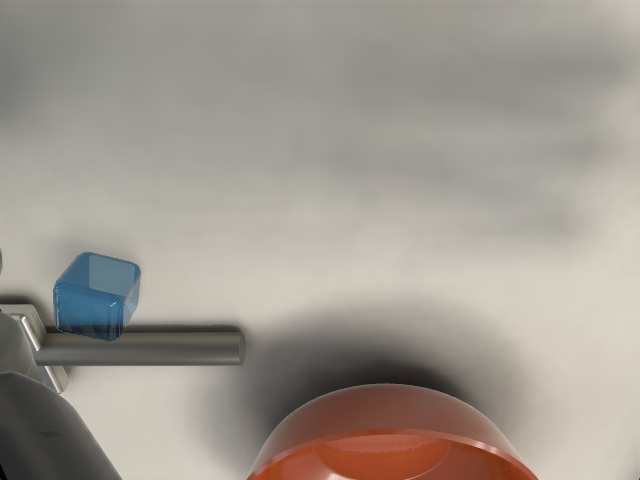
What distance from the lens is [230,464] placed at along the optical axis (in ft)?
0.96

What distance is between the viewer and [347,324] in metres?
0.23

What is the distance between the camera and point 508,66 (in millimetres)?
160

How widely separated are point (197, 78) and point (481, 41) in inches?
3.84

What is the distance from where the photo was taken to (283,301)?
22.0 centimetres

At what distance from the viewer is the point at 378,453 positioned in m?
0.27

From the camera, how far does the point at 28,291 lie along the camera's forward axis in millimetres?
222

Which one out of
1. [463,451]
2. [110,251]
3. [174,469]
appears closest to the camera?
[110,251]

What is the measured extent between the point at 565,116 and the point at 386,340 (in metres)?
0.12

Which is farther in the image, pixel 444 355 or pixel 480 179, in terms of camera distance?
pixel 444 355

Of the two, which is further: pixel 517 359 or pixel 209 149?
pixel 517 359

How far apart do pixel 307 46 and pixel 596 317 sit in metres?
0.18

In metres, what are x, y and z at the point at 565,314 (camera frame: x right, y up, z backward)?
(0.114, -0.035, -0.218)

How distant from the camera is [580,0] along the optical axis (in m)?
0.15

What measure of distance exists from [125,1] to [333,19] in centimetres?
6.8

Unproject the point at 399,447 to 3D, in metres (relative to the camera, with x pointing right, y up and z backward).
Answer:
(0.045, -0.117, -0.266)

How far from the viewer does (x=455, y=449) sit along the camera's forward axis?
0.863 ft

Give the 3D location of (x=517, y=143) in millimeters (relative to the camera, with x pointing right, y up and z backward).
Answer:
(73, 36, -175)

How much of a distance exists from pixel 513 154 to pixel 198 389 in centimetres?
19.5

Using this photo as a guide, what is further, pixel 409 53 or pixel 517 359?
pixel 517 359

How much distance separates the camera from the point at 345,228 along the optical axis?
0.646ft

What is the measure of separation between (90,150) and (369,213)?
0.11m

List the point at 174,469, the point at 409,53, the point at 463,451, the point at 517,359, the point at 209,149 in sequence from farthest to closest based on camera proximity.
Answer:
the point at 174,469
the point at 463,451
the point at 517,359
the point at 209,149
the point at 409,53
